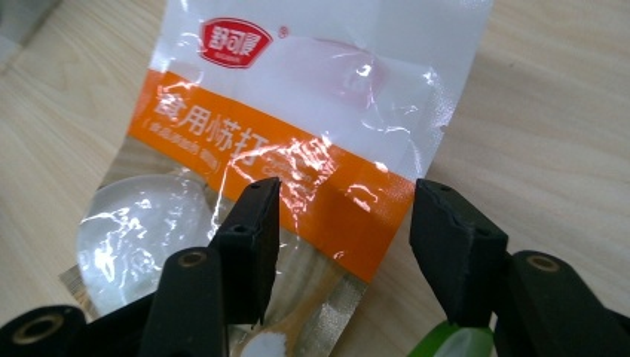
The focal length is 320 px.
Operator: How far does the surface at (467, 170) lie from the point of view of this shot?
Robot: about 14.8 centimeters
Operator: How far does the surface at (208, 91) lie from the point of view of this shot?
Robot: about 14.8 centimeters
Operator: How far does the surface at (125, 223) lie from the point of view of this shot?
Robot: about 14.3 centimeters
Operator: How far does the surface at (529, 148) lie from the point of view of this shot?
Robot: about 14.4 centimeters
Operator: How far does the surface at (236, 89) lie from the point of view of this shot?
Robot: about 13.7 centimeters
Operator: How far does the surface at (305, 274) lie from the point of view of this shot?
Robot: about 11.6 centimeters
